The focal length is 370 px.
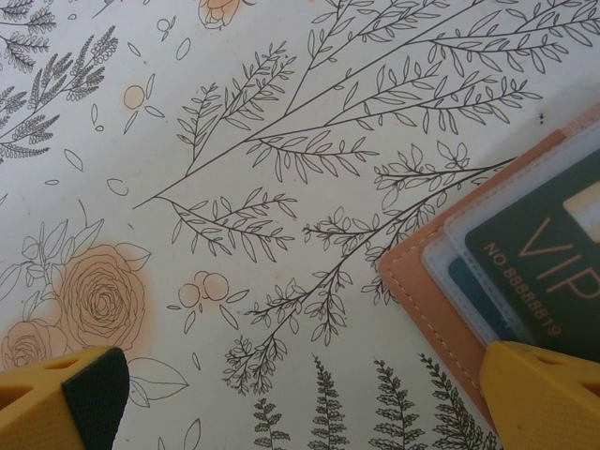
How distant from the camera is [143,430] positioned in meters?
0.127

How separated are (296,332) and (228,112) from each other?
0.249 ft

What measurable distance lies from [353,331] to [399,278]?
0.068ft

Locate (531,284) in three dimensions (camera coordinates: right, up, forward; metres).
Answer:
(0.056, -0.014, 0.088)

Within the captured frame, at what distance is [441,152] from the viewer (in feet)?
0.343

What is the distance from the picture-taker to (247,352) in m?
0.117

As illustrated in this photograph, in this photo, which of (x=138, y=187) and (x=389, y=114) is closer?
(x=389, y=114)

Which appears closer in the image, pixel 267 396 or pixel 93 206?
pixel 267 396

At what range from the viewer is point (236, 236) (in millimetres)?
121

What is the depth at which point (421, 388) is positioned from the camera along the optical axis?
102mm

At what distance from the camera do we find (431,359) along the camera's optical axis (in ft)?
0.333

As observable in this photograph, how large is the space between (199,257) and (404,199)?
6.9cm

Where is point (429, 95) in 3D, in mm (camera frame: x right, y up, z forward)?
(39, 38, 106)

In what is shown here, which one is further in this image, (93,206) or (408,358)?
(93,206)

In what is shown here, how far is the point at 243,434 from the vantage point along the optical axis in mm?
116

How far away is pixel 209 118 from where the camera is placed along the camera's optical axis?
0.127 m

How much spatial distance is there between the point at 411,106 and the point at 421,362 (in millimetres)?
73
